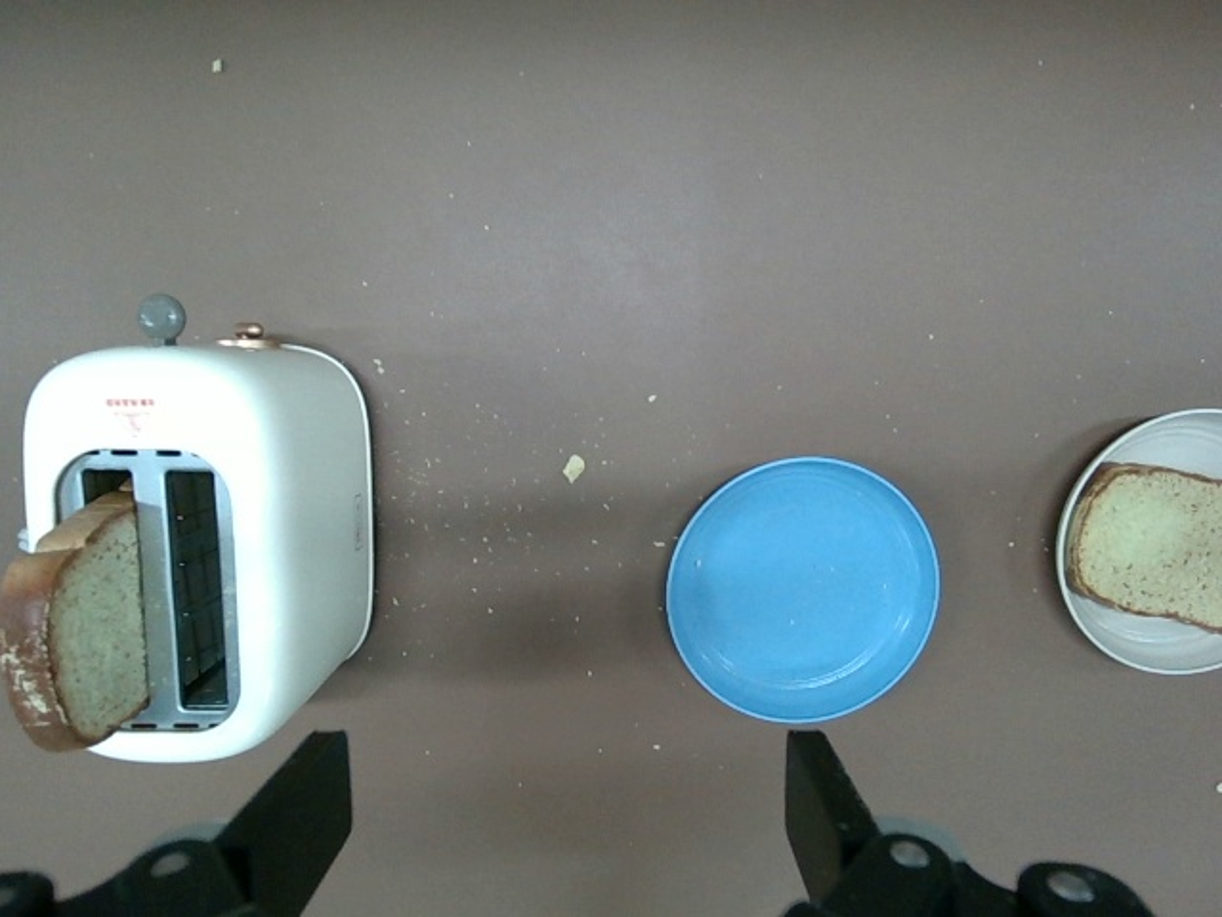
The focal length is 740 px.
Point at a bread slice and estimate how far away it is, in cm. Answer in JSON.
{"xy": [73, 663], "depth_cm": 32.6}
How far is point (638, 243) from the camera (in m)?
0.515
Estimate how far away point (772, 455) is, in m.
0.539
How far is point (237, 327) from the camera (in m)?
0.472
